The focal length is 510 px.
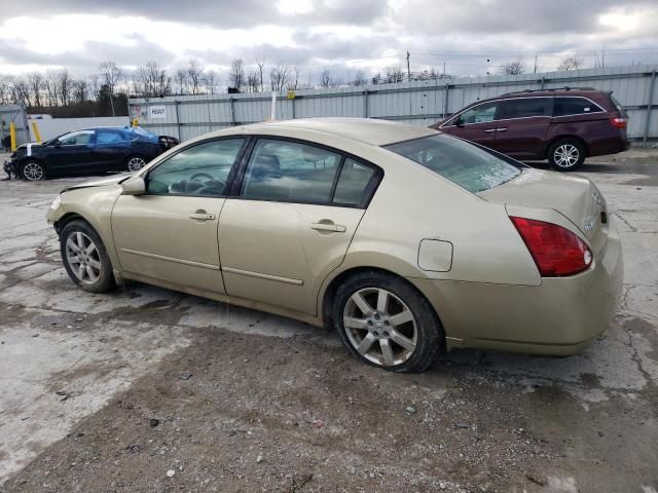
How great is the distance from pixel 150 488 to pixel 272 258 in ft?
4.96

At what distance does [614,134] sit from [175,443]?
1113 centimetres

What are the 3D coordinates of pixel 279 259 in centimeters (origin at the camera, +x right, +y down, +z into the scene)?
(-32, 8, 330)

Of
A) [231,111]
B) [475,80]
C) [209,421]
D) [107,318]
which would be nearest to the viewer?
[209,421]

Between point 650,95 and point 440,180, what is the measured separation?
16.7m

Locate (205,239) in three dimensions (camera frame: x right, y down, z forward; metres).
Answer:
(-0.88, -0.05, 3.63)

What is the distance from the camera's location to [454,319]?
2807mm

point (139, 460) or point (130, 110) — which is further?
point (130, 110)

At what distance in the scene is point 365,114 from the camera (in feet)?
64.0

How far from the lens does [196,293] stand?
3.93m

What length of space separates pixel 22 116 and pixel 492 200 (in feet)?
91.5

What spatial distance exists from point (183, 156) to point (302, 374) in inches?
75.3

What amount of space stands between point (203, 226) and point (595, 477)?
2725mm

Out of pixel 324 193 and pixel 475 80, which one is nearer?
pixel 324 193

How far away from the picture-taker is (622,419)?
8.63ft

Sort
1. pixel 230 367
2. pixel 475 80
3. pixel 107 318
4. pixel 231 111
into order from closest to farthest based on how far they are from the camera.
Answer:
pixel 230 367
pixel 107 318
pixel 475 80
pixel 231 111

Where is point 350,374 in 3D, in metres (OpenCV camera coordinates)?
(0.13, 0.79, 3.17)

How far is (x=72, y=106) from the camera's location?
5791 centimetres

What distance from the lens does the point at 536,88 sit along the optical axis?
16766mm

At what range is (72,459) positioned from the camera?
249 centimetres

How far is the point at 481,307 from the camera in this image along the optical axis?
271cm

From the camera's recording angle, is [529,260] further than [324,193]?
No

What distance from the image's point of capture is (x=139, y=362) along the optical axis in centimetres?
341
